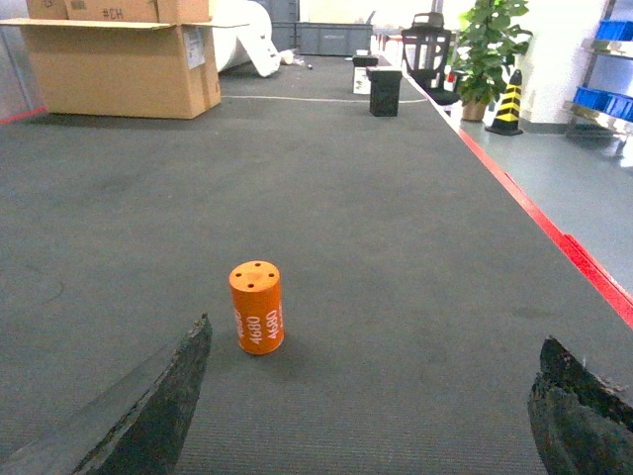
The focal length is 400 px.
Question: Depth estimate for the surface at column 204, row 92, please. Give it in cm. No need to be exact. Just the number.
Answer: 123

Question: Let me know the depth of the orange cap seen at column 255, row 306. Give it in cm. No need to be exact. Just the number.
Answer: 35

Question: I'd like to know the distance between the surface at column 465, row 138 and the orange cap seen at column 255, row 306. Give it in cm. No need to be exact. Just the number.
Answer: 91

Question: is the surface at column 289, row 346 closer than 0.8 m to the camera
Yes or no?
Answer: yes

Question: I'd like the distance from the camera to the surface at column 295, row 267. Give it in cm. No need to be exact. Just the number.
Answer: 51

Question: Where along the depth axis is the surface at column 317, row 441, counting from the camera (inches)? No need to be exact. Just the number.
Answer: 12

